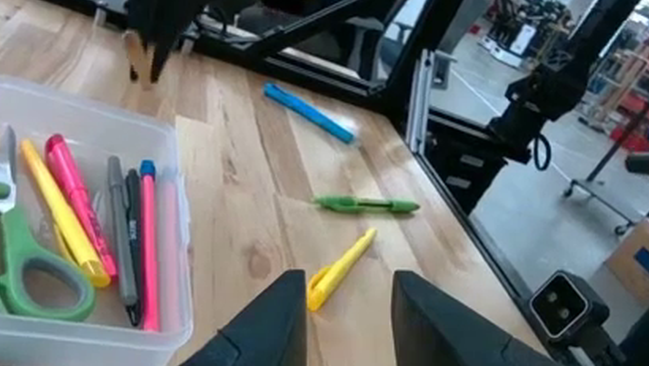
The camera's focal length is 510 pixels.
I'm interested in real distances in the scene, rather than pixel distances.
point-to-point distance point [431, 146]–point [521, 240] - 229.9 cm.
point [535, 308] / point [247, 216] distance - 26.1 cm.
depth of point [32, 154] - 33.0 cm.
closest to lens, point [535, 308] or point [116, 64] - Point [535, 308].
